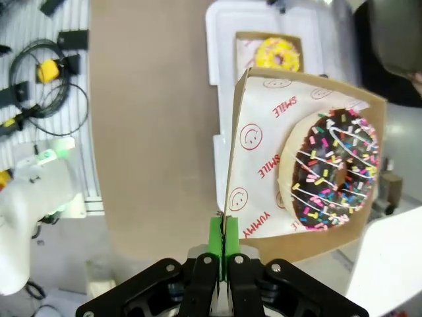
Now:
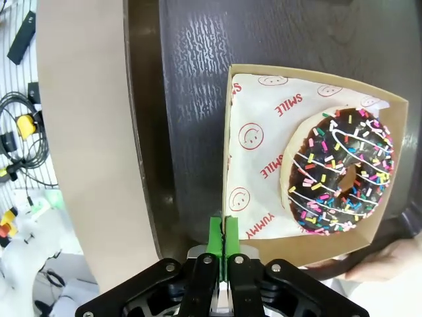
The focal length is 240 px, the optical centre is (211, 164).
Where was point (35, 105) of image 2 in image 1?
[64, 51]
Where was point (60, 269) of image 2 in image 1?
[40, 279]
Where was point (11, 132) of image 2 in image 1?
[26, 82]
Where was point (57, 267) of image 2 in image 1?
[38, 276]
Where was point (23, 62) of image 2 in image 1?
[53, 15]
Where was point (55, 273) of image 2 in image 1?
[35, 284]
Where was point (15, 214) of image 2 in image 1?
[10, 174]
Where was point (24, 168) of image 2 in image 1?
[34, 118]
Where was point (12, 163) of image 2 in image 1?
[21, 112]
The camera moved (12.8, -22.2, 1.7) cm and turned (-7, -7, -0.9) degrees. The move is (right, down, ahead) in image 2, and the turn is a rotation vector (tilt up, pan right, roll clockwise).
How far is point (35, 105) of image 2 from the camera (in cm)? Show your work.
Same point in image 1: (64, 51)
Lens distortion: too large to triangulate
Depth by eye ≈ 50.3 cm
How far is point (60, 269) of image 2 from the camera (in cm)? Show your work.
Same point in image 1: (40, 279)
Lens distortion: too large to triangulate
Depth by eye ≈ 173.5 cm
